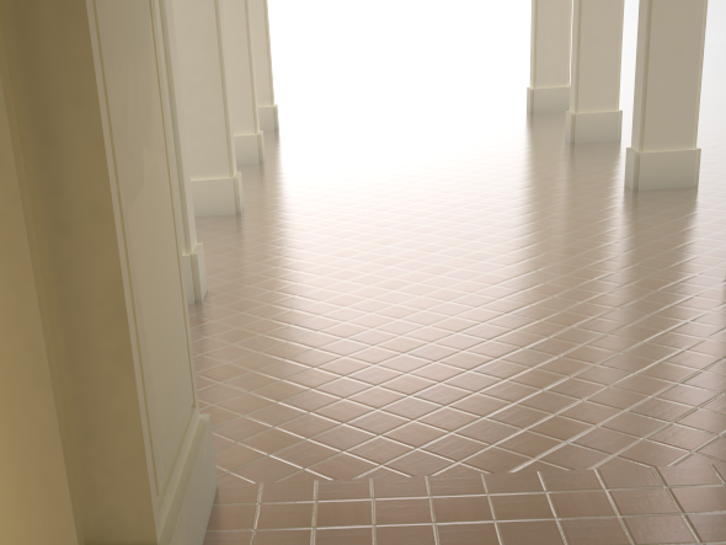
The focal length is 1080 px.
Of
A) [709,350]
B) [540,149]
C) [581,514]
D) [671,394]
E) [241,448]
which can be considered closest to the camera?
[581,514]

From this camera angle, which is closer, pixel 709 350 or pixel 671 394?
pixel 671 394

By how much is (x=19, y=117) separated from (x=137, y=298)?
2.67ft

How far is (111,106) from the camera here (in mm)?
4021

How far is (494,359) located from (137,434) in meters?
3.87

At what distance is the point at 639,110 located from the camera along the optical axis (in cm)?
1303

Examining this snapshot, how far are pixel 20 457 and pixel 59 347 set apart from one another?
459mm

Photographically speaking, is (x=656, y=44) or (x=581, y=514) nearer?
(x=581, y=514)

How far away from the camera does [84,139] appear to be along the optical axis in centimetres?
386

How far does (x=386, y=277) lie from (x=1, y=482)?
607 centimetres

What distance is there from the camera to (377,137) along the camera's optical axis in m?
18.8

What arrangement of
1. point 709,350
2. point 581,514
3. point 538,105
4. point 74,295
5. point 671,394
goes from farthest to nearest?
point 538,105 > point 709,350 > point 671,394 > point 581,514 > point 74,295

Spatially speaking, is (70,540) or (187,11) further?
(187,11)

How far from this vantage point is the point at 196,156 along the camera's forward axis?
42.5ft

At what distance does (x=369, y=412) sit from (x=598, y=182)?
25.5 ft

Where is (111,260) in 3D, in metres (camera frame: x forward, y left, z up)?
(3.97, 0.93, 0.05)

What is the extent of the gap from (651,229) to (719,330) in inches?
130

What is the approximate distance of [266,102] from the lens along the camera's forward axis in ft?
67.0

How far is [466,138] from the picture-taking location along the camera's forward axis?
18.0 metres

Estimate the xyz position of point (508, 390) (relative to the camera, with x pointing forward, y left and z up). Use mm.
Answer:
(6978, -936, -761)

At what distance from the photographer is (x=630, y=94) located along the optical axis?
22.5 m

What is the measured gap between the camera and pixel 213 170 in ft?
42.6

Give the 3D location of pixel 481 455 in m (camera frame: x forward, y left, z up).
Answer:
(6.01, -0.67, -1.02)
